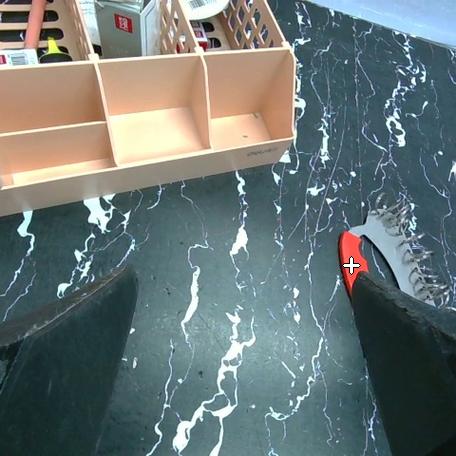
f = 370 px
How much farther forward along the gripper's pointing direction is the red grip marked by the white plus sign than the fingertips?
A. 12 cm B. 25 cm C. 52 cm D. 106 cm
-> A.
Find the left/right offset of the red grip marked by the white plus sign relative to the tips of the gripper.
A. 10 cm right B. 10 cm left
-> A.
